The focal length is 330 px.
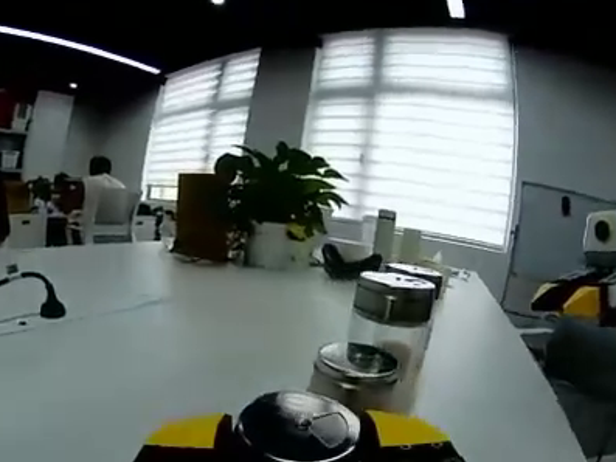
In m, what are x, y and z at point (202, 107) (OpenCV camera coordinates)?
(-1.190, -1.448, 3.442)

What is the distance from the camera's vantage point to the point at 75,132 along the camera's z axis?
13.027 ft

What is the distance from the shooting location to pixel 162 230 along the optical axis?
3.181m

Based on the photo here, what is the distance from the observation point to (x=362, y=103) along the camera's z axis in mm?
2519

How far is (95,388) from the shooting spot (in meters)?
0.200

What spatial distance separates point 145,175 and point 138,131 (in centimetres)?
70.5

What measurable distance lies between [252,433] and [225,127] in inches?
136.27

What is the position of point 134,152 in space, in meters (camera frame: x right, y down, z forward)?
(-2.362, -1.143, 3.960)

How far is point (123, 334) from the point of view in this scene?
1.042 ft

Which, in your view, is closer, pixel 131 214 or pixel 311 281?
pixel 311 281

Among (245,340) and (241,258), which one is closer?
(245,340)

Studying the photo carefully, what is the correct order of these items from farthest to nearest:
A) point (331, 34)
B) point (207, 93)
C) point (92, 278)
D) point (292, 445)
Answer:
point (207, 93) → point (331, 34) → point (92, 278) → point (292, 445)

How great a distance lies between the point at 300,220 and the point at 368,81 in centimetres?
205.1

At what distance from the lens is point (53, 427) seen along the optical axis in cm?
13.8

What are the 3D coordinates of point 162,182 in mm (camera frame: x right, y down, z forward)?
(-1773, -638, 3700)

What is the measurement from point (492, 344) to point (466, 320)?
0.491 feet

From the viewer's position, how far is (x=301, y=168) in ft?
2.970

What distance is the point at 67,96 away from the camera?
12.126ft

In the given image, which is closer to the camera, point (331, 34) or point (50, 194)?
point (50, 194)

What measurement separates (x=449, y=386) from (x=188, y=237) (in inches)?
32.07

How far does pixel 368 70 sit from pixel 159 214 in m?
2.424

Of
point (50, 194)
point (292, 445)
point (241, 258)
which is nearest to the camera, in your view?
point (292, 445)

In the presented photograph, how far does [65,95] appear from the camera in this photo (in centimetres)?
366.1
